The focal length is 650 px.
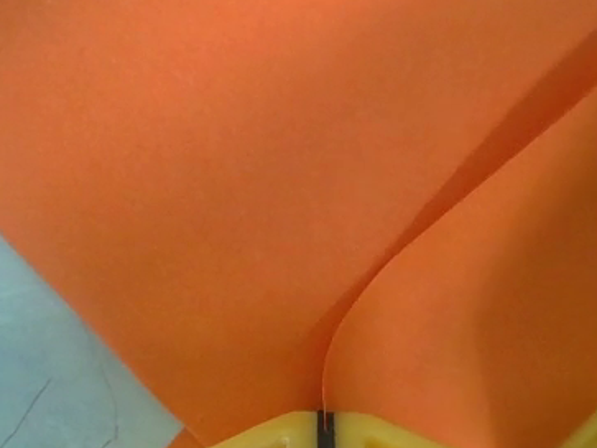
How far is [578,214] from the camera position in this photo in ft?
0.32

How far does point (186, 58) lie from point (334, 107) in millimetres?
21

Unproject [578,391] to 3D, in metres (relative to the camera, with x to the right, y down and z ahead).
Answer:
(0.045, 0.027, 0.102)

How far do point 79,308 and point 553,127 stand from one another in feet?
0.24

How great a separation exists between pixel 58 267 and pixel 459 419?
2.44 inches

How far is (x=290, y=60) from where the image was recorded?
8.9 centimetres

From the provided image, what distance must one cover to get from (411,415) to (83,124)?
0.205 feet

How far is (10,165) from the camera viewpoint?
0.276 ft

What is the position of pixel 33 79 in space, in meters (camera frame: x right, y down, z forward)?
(-0.034, -0.019, 0.083)

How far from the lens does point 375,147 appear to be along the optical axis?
0.09m

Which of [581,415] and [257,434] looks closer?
[257,434]

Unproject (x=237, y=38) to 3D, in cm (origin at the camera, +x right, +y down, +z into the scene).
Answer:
(-0.8, -2.5, 8.7)

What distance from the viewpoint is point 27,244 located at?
3.37 inches

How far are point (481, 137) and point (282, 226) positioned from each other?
0.106ft

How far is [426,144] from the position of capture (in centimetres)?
9.3

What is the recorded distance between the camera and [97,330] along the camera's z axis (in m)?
0.09

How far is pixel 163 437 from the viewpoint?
0.09 meters

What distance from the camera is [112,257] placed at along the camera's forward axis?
8.7cm
